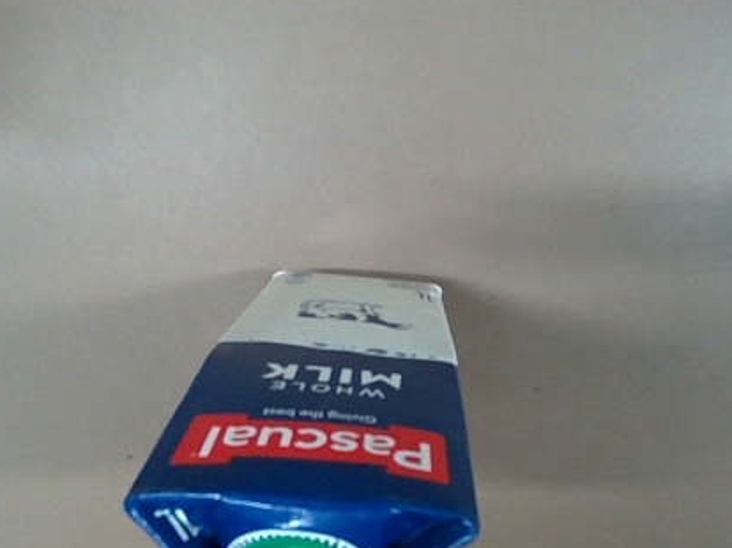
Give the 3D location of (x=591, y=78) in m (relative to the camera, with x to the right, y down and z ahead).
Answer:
(0.103, -0.089, 0.324)

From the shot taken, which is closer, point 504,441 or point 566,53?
point 566,53

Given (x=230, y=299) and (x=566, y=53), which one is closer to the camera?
(x=566, y=53)

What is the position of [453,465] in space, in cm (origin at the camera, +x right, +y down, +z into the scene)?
(1.8, 4.0, 14.0)

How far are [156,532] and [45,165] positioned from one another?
0.857 ft

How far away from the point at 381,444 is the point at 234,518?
0.04 metres

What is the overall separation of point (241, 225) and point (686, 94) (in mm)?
216

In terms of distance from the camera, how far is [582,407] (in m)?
0.35

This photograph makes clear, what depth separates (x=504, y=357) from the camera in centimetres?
34.5

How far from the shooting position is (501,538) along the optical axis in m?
0.36

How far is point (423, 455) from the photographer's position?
143mm

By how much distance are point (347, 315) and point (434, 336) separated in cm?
3.0

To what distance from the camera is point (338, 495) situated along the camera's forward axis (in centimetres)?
12.6

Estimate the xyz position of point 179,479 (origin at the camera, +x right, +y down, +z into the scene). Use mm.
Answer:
(-36, 40, 129)

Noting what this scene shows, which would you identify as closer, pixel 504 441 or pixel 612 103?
pixel 612 103

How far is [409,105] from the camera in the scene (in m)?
0.33

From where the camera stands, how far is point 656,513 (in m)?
0.35

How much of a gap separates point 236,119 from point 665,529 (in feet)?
1.00

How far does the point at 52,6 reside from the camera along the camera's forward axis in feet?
1.07

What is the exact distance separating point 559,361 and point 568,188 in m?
0.09

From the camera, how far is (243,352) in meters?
0.19
